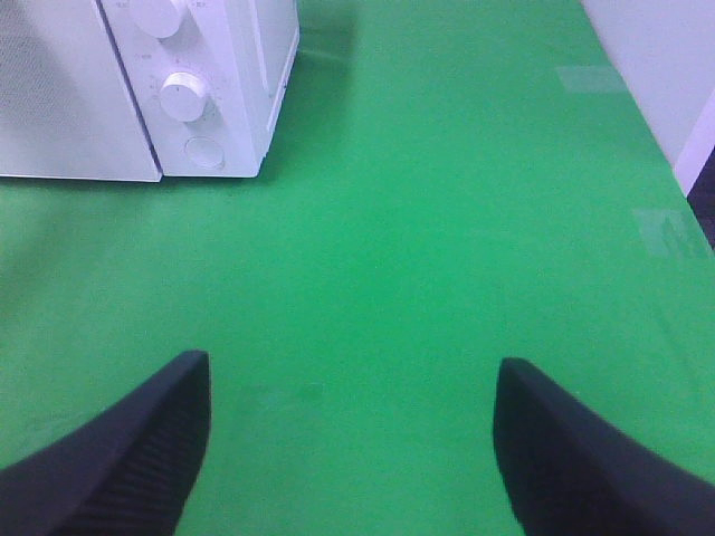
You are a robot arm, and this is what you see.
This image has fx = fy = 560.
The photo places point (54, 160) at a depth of 20.6 in.
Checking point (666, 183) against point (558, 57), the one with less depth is point (666, 183).
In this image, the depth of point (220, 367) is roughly 16.1 in.
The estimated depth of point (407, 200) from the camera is 20.6 in.
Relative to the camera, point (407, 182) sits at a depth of 21.2 in.
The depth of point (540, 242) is 18.9 in.
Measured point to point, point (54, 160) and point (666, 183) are 22.4 in apart.
